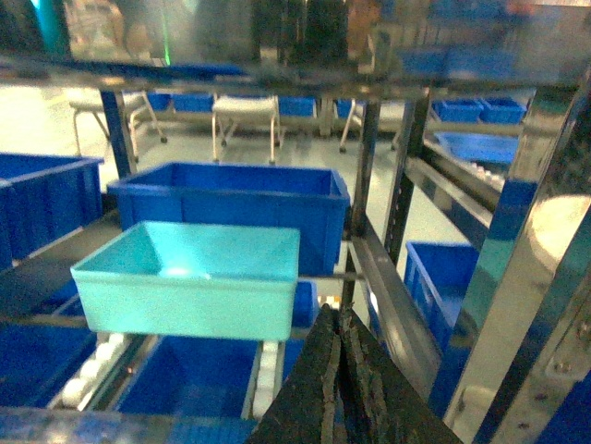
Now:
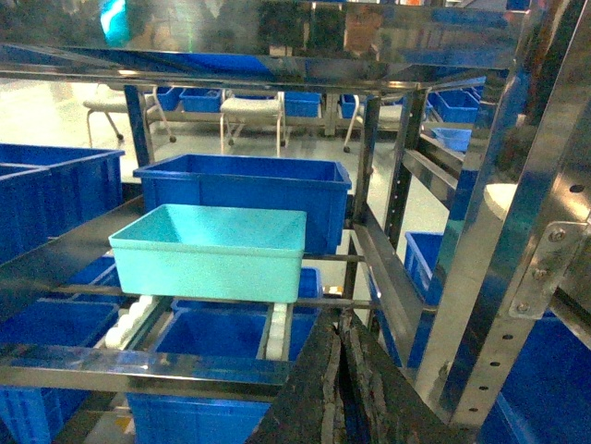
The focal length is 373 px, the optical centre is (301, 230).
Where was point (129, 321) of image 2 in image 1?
[94, 368]
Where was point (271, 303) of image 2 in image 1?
[261, 341]
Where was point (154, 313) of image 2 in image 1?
[127, 352]
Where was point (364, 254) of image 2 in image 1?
[363, 272]
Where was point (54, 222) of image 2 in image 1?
[20, 241]
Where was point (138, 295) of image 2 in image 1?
[108, 333]
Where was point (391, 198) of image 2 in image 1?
[391, 208]
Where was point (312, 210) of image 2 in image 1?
[307, 227]
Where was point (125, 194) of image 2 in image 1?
[105, 204]
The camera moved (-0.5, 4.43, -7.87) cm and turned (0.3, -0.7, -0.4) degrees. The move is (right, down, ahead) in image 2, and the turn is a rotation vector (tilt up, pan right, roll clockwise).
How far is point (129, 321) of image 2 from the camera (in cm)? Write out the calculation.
Same point in image 1: (94, 368)
Lens distortion: small
With the camera's turn undone = (94, 368) rotated by (-0.3, 0.7, 0.4) degrees = (99, 368)
Parallax in y = 368 - 321 = 47 px
Pixels from centre = 368 - 230 = 138 px
Depth = (focal length × move down - pixels from centre × move ahead) / parallax = (373 × 4.43 - 138 × (-7.87)) / 47 = (1652.39 - (-1086.06)) / 47 = 2738.45 / 47 = 58.3 cm
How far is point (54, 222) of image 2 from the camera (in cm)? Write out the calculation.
Same point in image 1: (20, 241)
Lens distortion: small
With the camera's turn undone = (20, 241) rotated by (-0.3, 0.7, 0.4) degrees = (27, 241)
Parallax in x = 27 - 54 = -27 px
Pixels from centre = 27 - 301 = -274 px
Depth = (focal length × move right - pixels from centre × move ahead) / parallax = (373 × (-0.5) - (-274) × (-7.87)) / (-27) = (-186.5 - 2156.38) / (-27) = -2342.88 / (-27) = 86.8 cm
